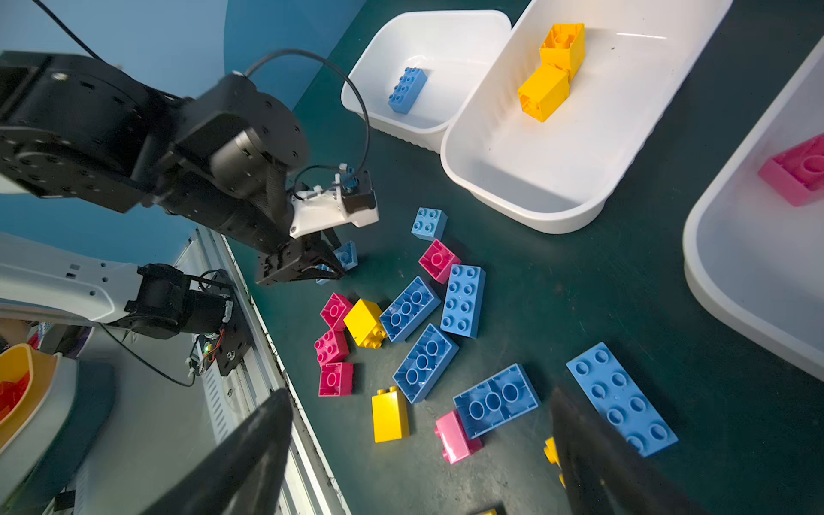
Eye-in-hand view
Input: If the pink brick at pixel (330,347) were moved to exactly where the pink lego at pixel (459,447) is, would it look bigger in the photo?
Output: yes
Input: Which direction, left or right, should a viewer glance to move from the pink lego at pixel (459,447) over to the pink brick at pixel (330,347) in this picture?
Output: left
